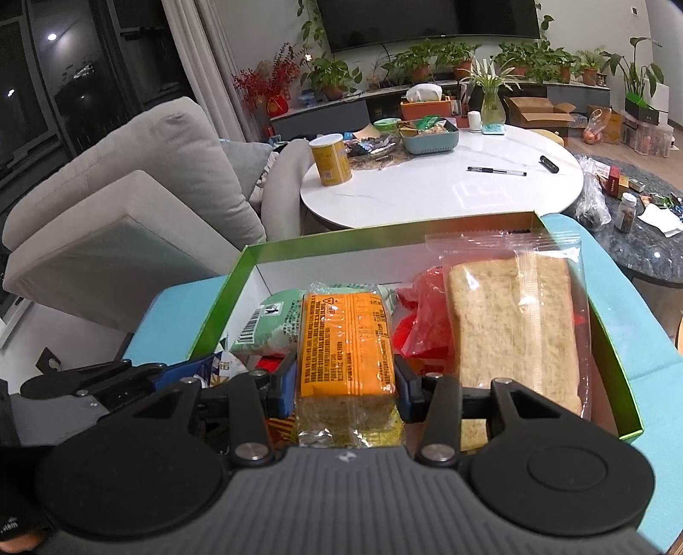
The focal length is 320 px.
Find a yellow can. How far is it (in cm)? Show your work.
Pixel: (328, 147)
Opposite edges: (315, 163), (347, 156)
Span in the image = sqrt((347 - 315)^2 + (163 - 156)^2) = 33 px
Actual span: about 7.8 cm
Depth = focal length * actual span / span in the image = 320 * 7.8 / 33 = 75.6 cm
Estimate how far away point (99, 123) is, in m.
1.062
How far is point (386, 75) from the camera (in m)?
1.827
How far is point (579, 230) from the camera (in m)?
0.294
